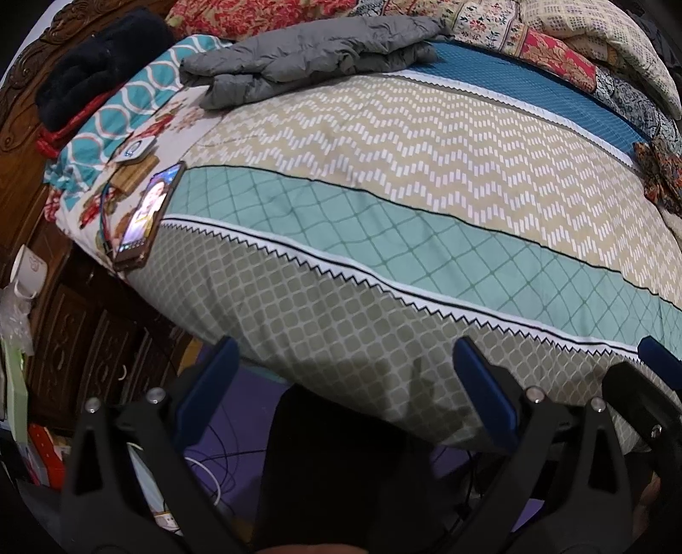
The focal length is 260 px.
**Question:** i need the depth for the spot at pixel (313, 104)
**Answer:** Somewhere near 30.1 cm.

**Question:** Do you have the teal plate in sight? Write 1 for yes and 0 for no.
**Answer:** 0

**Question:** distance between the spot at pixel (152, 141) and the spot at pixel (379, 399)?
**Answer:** approx 49.8 cm

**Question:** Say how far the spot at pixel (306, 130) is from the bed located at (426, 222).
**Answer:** I'd say 18.0 cm.

